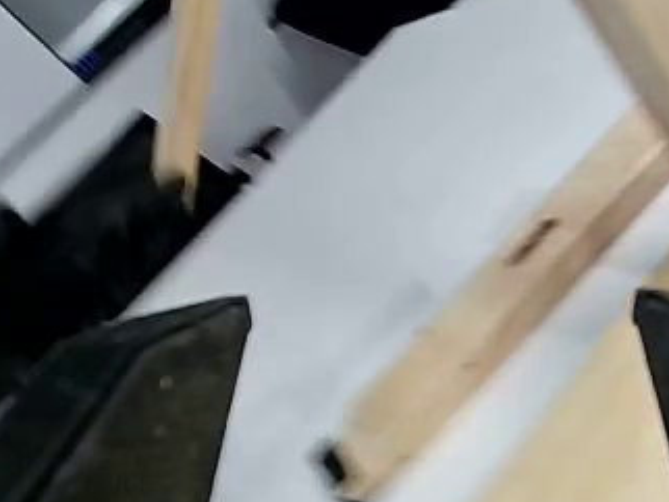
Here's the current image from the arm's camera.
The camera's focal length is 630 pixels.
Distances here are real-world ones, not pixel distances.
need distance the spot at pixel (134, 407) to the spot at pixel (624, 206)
roughly 0.225 m
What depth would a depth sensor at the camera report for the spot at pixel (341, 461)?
roughly 0.259 m
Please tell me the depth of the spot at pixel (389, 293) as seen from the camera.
roughly 0.365 m
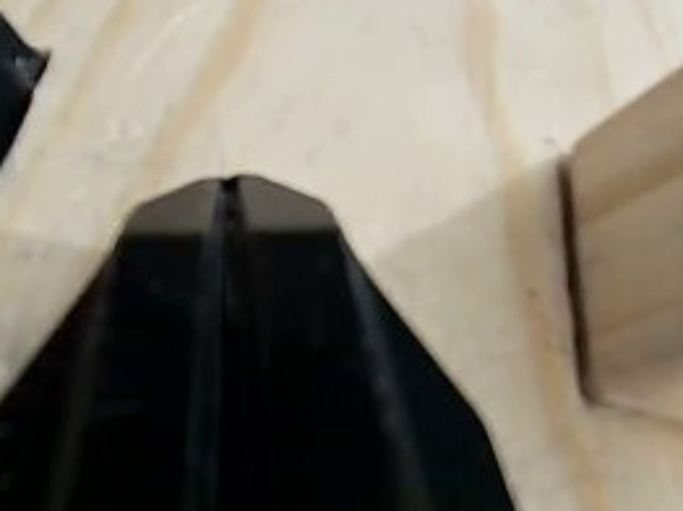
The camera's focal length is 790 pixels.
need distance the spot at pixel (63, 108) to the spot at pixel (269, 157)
roughly 0.028 m
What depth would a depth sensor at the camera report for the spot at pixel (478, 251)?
roughly 0.105 m
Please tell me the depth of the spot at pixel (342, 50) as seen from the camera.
roughly 0.115 m
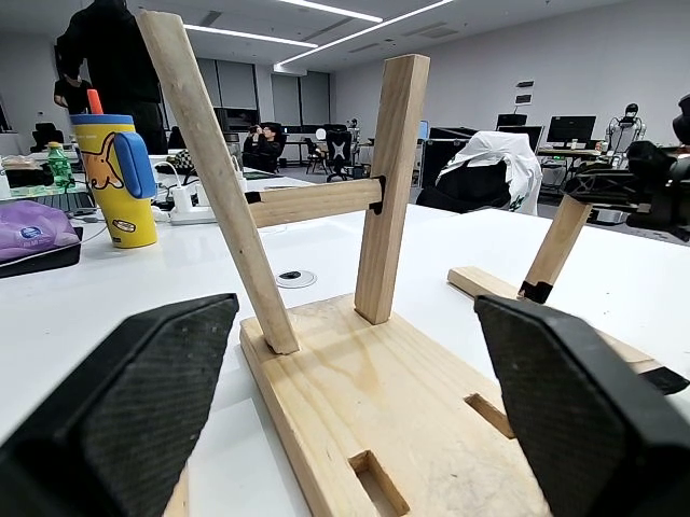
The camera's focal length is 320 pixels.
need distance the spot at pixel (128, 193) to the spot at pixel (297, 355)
roughly 0.492 m
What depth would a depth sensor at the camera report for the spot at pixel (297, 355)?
roughly 0.243 m
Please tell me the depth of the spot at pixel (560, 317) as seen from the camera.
roughly 0.069 m
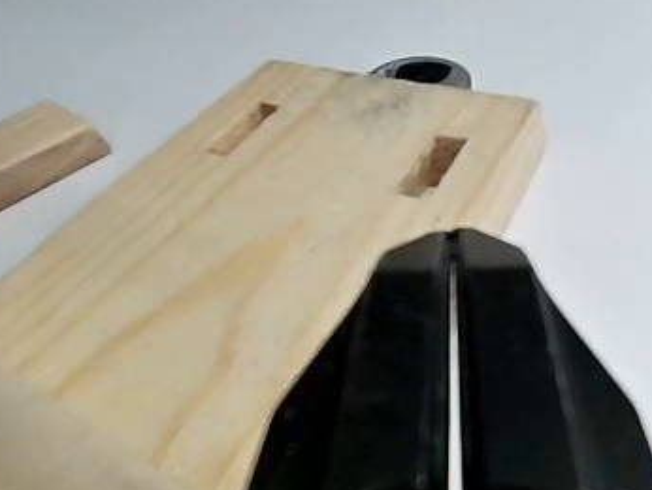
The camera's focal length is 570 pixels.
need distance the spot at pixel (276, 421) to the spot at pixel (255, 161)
roughly 0.166 m
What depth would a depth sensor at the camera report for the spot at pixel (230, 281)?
roughly 0.181 m
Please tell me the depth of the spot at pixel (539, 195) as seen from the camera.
roughly 0.208 m
